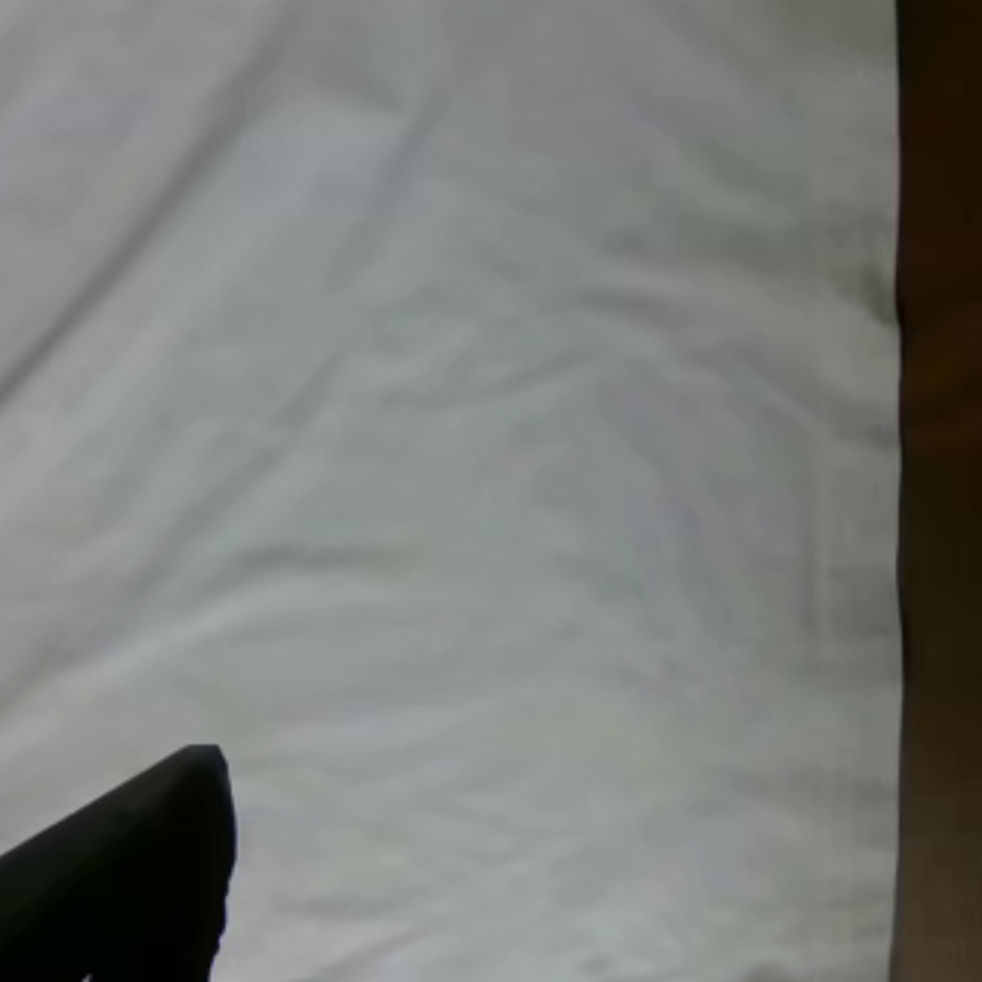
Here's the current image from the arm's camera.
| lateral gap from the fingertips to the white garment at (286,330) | 9 cm to the left. |
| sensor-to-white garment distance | 26 cm. |
